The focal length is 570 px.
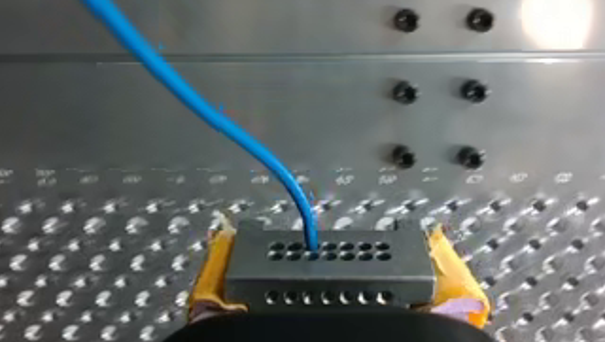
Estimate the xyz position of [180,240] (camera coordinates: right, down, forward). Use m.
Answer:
(-0.059, 0.034, 0.279)

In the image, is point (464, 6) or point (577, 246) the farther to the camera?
point (577, 246)

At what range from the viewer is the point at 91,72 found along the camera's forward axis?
25.5 centimetres

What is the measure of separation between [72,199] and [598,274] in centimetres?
25.5

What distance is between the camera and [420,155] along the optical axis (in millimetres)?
259

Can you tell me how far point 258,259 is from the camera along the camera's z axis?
118 mm

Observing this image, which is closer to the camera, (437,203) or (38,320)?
(437,203)

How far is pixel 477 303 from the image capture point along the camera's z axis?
0.370 ft

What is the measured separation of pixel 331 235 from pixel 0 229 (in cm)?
21.9

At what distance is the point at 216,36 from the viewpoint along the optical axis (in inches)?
9.71

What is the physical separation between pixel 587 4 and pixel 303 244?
0.604 feet

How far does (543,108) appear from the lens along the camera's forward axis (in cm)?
24.9

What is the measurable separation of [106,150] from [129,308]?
84 millimetres

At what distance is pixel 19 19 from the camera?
0.249 m

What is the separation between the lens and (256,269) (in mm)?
115

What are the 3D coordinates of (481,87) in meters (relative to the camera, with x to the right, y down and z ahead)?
(0.078, -0.036, 0.246)

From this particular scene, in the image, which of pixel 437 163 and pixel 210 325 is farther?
pixel 437 163
